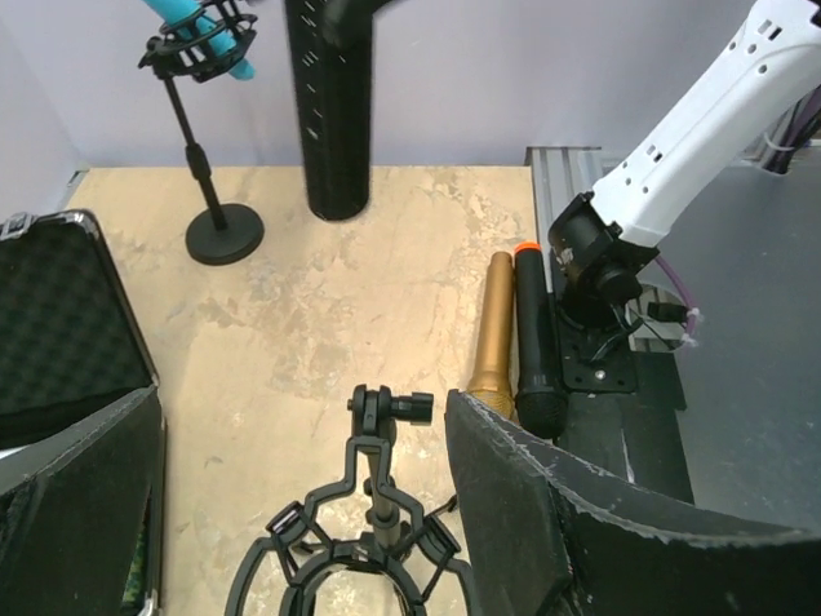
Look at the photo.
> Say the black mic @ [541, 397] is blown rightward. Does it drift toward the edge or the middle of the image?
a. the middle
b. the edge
b
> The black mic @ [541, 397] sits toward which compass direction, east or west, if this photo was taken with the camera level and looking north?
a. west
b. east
b
